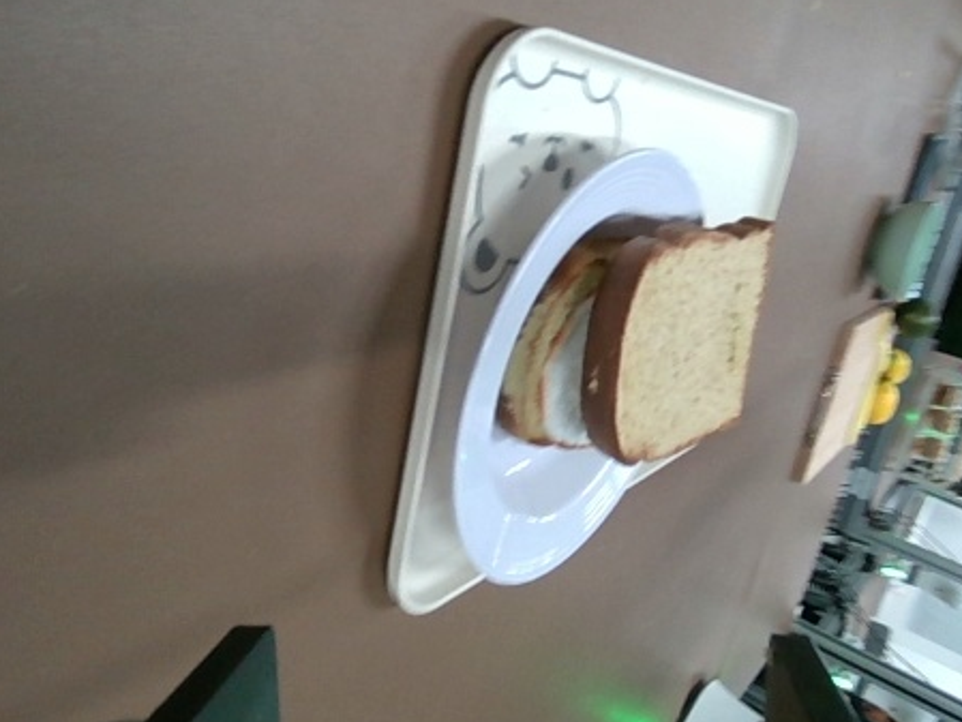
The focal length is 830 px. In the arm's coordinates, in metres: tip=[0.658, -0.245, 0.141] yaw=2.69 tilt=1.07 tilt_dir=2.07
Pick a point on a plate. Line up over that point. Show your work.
Plate: at (528, 525)
Going straight down, the gripper lands at: (101, 421)
Gap right in the picture ≈ 0.154 m
Gap up in the picture ≈ -0.166 m
Picture right, in the arm's axes = (cos(yaw), sin(yaw)) = (cos(2.69), sin(2.69)) = (-0.900, 0.436)
Picture up, in the arm's axes = (-sin(yaw), cos(yaw)) = (-0.436, -0.900)
Move = gap right × picture right + gap up × picture up = 0.154 × (-0.900, 0.436) + (-0.166) × (-0.436, -0.900) = (-0.066, 0.217) m
Target = tip + move = (0.658, -0.245) + (-0.066, 0.217) = (0.592, -0.028) m
Length of the move = √((-0.066)² + 0.217²) = 0.227 m
Lined up before moving (within 0.02 m)? 0.227 ≥ 0.02, so no
